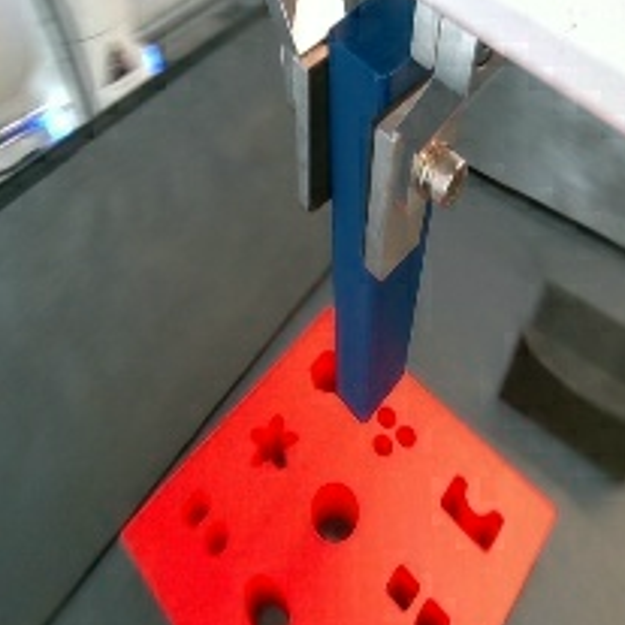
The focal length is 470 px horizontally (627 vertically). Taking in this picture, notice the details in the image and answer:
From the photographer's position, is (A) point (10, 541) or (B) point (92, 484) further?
(B) point (92, 484)

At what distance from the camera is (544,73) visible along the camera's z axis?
0.073 metres

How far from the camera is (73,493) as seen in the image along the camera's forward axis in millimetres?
383

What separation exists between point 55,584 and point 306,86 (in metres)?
0.377

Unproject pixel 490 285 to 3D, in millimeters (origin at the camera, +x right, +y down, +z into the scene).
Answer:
(201, -23, 526)

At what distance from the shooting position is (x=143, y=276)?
42.3 cm

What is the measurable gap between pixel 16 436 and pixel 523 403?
428mm

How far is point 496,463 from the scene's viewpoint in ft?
1.201

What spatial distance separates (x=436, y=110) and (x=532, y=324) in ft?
1.407

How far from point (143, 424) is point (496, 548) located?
0.972 ft

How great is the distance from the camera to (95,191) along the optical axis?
0.405 meters

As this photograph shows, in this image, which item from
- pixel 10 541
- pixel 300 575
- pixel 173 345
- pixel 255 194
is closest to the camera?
pixel 300 575

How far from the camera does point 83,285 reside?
39.5cm

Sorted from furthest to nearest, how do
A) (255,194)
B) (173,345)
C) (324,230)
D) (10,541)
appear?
(324,230) > (255,194) > (173,345) > (10,541)

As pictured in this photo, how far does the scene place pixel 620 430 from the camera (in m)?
0.378

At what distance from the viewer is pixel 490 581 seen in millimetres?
323

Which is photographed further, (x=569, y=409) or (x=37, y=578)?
(x=569, y=409)

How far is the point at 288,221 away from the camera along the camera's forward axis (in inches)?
20.10

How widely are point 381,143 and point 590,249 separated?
1.761 feet

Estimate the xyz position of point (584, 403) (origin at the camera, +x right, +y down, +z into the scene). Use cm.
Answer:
(22.8, 5.7, 38.8)

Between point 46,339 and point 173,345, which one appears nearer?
point 46,339

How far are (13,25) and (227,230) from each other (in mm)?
530

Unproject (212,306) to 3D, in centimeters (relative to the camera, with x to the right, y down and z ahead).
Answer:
(-9.5, -0.4, 45.8)
